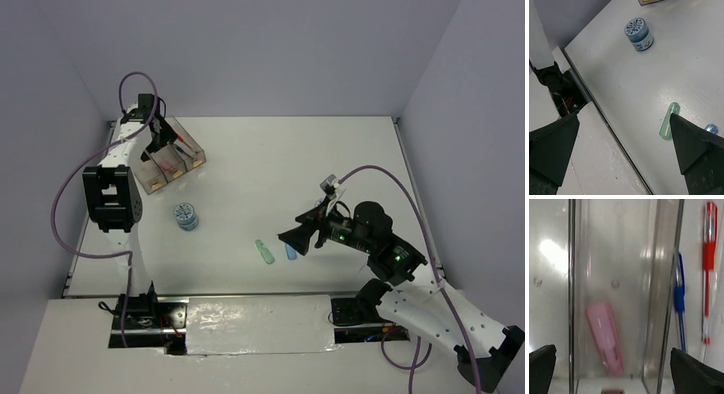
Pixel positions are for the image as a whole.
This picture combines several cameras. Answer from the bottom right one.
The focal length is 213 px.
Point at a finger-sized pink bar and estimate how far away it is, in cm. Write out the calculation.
Pixel: (604, 338)
Endpoints: (596, 303), (612, 374)
Size in pixels = sqrt((612 - 596)^2 + (374 - 303)^2) = 73 px
Real size ≈ 8.4 cm
Depth = focal length * real size / size in pixels = 213 * 8.4 / 73 = 24.5 cm
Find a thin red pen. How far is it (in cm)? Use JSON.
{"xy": [709, 261], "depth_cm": 22.3}
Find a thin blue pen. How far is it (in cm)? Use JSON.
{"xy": [679, 299], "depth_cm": 22.8}
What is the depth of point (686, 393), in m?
0.112
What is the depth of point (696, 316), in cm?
24.6
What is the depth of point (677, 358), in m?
0.128
